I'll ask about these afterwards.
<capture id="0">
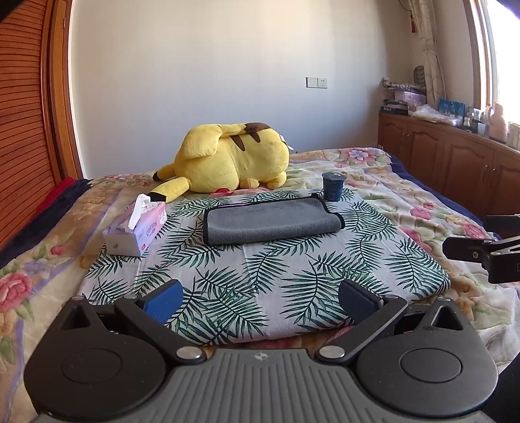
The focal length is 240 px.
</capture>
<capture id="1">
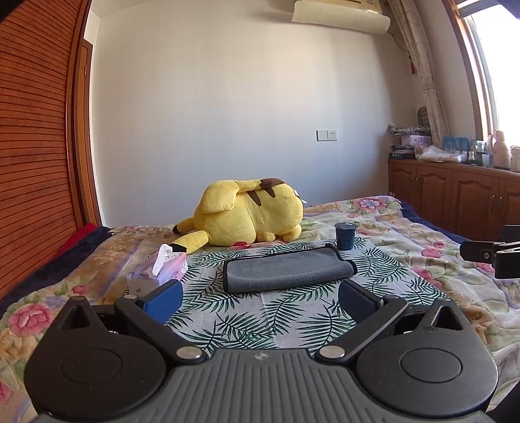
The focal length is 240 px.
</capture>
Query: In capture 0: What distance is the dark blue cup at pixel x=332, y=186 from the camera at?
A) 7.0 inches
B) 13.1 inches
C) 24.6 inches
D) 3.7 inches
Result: C)
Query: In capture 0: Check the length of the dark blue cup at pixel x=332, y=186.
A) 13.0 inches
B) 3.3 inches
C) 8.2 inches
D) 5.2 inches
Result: B)
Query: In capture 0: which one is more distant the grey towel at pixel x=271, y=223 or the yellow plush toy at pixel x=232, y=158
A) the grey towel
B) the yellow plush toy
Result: B)
